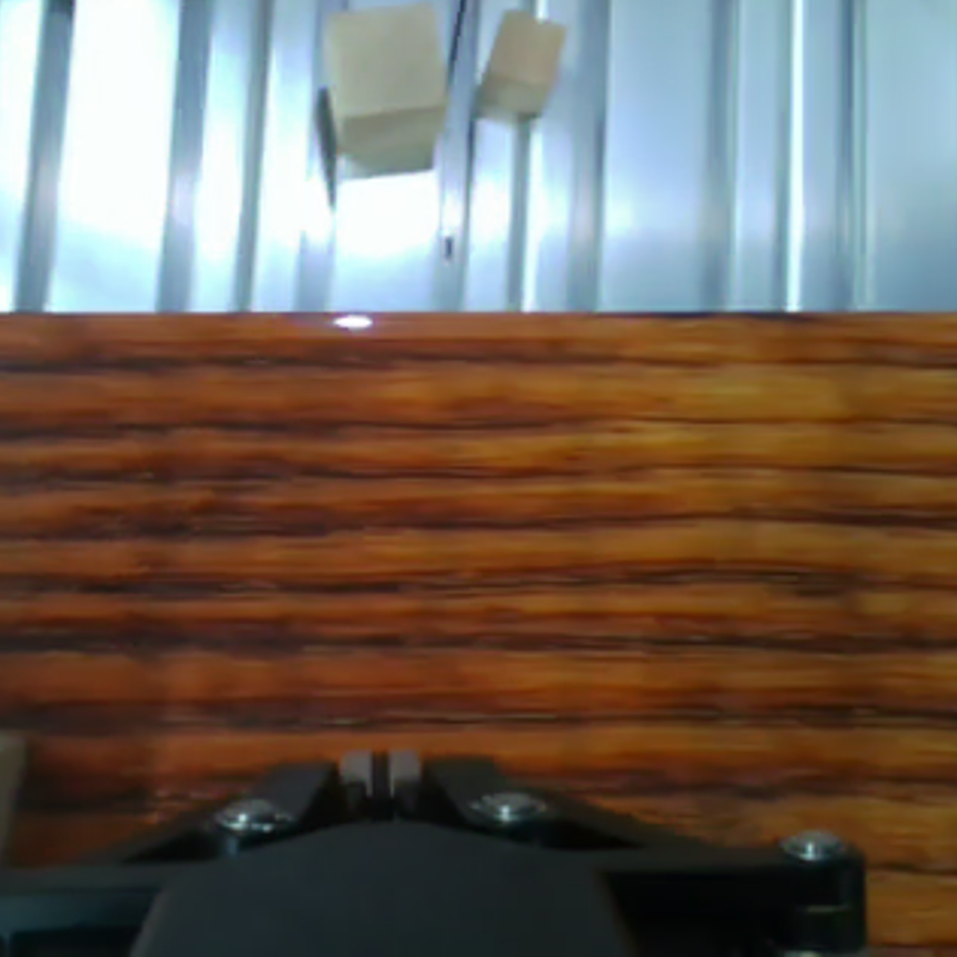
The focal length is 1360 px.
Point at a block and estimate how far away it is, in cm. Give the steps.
Pixel: (380, 43)
Edges: (381, 11), (396, 171)
Span in the image = sqrt((396 - 381)^2 + (171 - 11)^2) = 161 px
Physical span: about 4.6 cm
Depth = focal length * physical span / span in the image = 1360 * 4.6 / 161 = 38.9 cm
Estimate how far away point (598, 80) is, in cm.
41.6
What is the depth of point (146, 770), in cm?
37.1
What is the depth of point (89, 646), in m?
0.375
